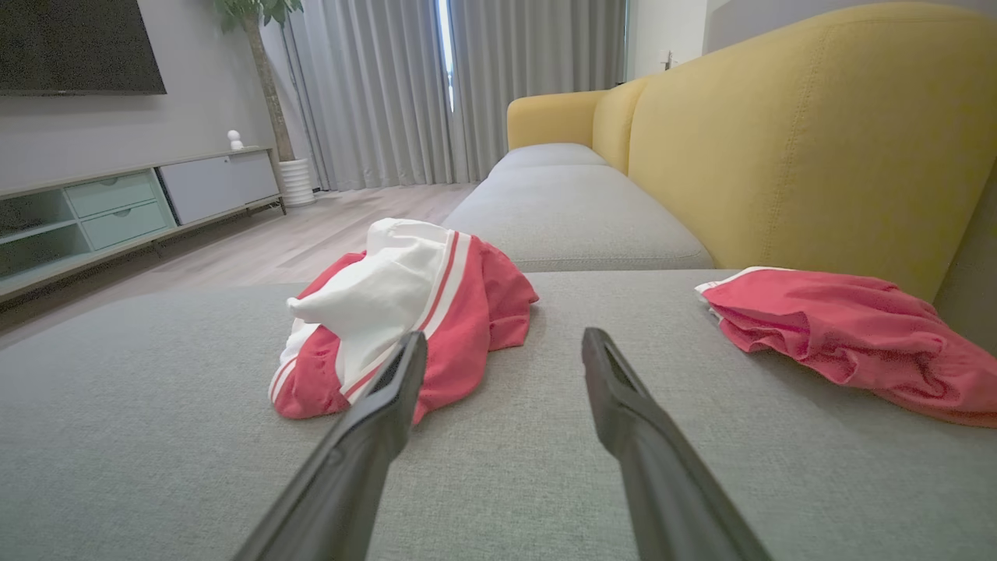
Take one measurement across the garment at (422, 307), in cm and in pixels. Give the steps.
True span ≈ 18.5 cm
Edges: (299, 418), (491, 246)
Span in pixels = √((491 − 299)² + (418 − 246)²) = 258 px
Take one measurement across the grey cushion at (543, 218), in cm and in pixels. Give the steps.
True span ≈ 48.5 cm
Edges: (446, 220), (672, 216)
Span in pixels = √((672 − 446)² + (220 − 216)²) = 226 px
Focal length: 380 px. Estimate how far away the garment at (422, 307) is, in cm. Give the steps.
Distance from the camera = focal length × true span / span in pixels = 380 × 18.5 / 258 = 27.2 cm
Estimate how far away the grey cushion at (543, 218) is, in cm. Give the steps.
Distance from the camera = focal length × true span / span in pixels = 380 × 48.5 / 226 = 81.5 cm
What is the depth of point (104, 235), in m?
1.678
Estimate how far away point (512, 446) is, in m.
0.230
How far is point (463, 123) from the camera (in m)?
3.492
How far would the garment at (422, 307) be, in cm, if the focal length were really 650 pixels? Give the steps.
Distance from the camera = focal length × true span / span in pixels = 650 × 18.5 / 258 = 46.6 cm
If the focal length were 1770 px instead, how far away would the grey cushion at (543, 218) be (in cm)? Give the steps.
Distance from the camera = focal length × true span / span in pixels = 1770 × 48.5 / 226 = 379.8 cm
